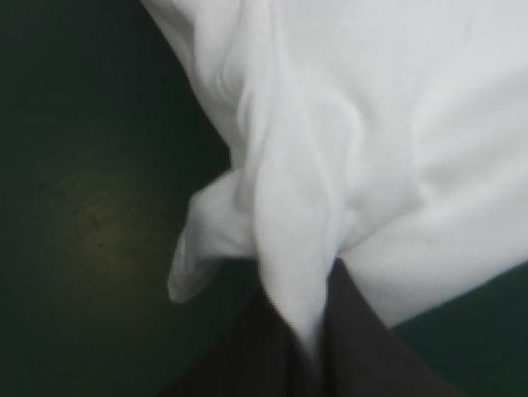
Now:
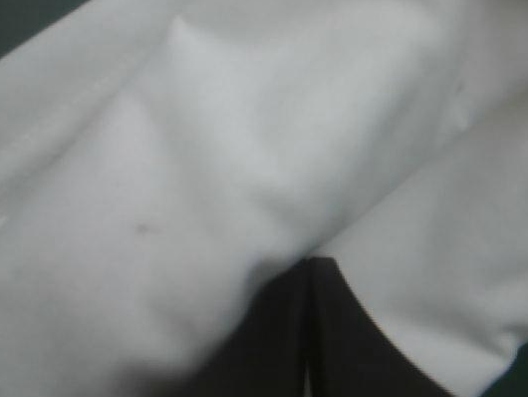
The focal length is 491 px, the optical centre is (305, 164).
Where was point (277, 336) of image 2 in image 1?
on the gripper
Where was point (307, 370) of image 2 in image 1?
on the gripper
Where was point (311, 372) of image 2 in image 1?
on the gripper
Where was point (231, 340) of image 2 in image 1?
on the gripper
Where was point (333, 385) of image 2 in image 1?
on the gripper
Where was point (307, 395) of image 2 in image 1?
on the gripper
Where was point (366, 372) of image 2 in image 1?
on the gripper
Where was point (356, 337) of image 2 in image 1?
on the gripper
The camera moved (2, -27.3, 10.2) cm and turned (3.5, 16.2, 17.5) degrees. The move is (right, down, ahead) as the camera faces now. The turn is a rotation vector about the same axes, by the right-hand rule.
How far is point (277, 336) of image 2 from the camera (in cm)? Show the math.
Match in image 1: it moves with the camera, so can't triangulate
Estimated depth ≈ 8.2 cm
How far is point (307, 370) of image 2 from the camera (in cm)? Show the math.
Match in image 1: it moves with the camera, so can't triangulate
Estimated depth ≈ 10.7 cm
